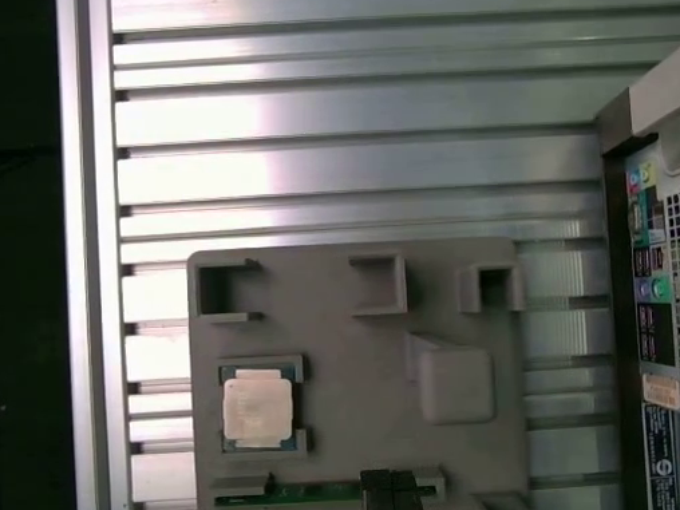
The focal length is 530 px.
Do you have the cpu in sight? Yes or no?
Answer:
Yes.
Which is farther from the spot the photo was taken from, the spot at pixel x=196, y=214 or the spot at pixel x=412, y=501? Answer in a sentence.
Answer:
It would be the spot at pixel x=196, y=214.
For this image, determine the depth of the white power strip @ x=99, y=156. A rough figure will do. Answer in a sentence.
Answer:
I can't tell, because I don't see any white power strip.
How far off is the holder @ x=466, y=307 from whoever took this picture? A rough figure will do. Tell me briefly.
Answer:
327 millimeters.
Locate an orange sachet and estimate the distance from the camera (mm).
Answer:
I don't see an orange sachet.
